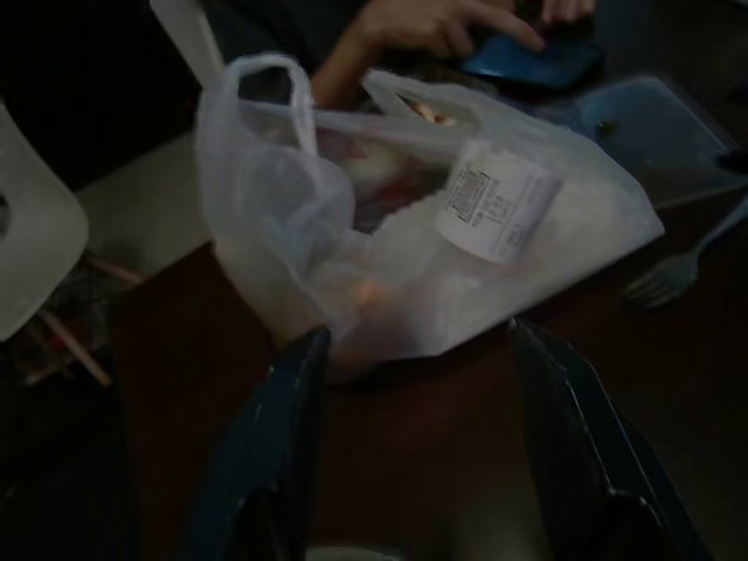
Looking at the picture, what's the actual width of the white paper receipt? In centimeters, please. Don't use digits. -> five centimetres
